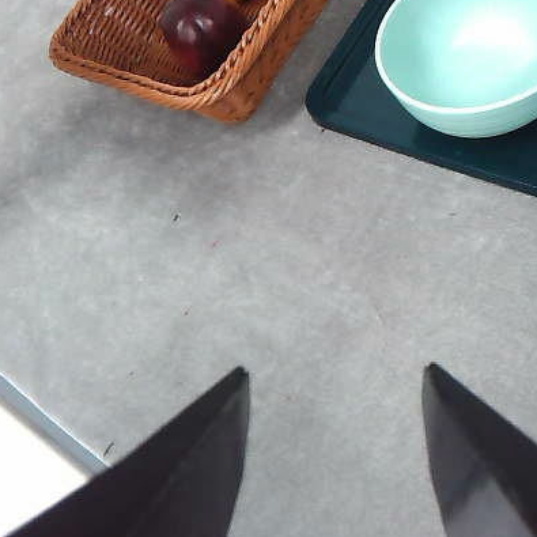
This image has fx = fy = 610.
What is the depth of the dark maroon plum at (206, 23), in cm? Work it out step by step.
Real size ≈ 5.9 cm
Edge pixels: (170, 48), (237, 4)
Apparent size = sqrt((237 - 170)^2 + (48 - 4)^2) = 80 px
Distance from the camera = focal length * real size / apparent size = 610 * 5.9 / 80 = 45.0 cm
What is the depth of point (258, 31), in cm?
40.7
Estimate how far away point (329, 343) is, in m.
0.354
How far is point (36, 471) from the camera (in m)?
0.383
